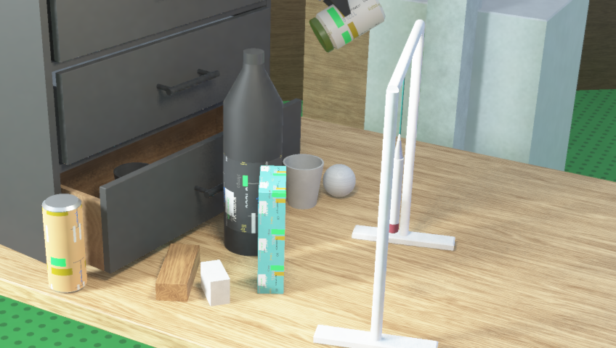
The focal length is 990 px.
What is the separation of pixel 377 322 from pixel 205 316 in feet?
0.789

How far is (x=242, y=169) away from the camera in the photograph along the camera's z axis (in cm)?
145.6

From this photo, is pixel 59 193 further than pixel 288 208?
No

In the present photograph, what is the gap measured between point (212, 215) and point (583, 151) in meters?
2.716

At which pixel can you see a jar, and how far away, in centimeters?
[348,26], 188.9 centimeters

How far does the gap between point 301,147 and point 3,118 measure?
655mm

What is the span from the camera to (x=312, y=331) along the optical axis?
1.326 meters

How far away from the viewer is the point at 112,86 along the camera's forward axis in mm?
1432

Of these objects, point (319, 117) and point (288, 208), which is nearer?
point (288, 208)

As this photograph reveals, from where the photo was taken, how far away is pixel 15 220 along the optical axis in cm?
148.1

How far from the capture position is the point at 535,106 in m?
2.733

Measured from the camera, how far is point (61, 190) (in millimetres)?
1429

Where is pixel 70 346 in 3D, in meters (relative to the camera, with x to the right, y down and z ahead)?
(-0.629, 0.458, 2.627)

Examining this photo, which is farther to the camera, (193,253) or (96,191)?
(96,191)

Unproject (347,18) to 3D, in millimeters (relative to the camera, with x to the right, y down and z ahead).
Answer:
(75, -296, 1885)

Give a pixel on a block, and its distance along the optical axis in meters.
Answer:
[178, 272], 1.402 meters

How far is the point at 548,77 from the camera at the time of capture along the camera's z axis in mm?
2803

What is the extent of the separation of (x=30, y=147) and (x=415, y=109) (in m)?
0.561

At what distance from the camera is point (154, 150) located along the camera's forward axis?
1721mm
